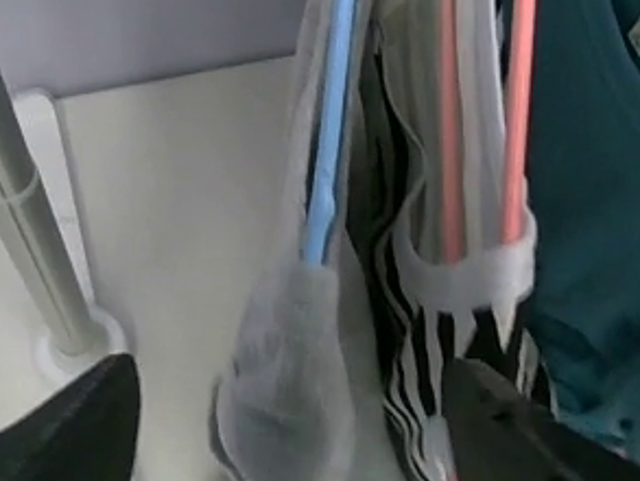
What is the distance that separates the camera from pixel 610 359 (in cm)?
43.8

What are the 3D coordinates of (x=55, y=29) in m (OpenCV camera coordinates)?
(-0.168, -0.134, 0.542)

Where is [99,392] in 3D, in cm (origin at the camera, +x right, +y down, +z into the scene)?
(-3.2, 2.2, 12.1)

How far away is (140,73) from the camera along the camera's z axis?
0.611m

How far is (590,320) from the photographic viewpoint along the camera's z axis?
1.448 ft

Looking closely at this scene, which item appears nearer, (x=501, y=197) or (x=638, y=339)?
(x=501, y=197)

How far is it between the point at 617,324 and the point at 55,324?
28.7 centimetres

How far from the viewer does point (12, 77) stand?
574mm

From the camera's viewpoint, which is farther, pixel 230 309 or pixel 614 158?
pixel 230 309

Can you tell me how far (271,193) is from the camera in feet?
1.955

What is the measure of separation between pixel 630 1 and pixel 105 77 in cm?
37.8

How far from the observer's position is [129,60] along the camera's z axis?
0.594 meters

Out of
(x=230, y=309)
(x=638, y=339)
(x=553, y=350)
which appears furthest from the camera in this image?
(x=230, y=309)

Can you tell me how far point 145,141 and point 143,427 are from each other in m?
0.202

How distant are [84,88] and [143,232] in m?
0.118

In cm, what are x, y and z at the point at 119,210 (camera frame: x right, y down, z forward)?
(-13.8, -2.0, 58.1)

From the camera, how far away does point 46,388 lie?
0.530 metres

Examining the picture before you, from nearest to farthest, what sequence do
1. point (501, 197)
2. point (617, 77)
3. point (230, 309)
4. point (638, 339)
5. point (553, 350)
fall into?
1. point (501, 197)
2. point (617, 77)
3. point (638, 339)
4. point (553, 350)
5. point (230, 309)

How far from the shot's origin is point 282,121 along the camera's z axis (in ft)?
2.026

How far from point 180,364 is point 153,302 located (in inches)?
1.78

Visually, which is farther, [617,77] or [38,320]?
[38,320]

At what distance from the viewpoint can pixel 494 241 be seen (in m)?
0.189

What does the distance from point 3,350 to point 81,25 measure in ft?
0.701
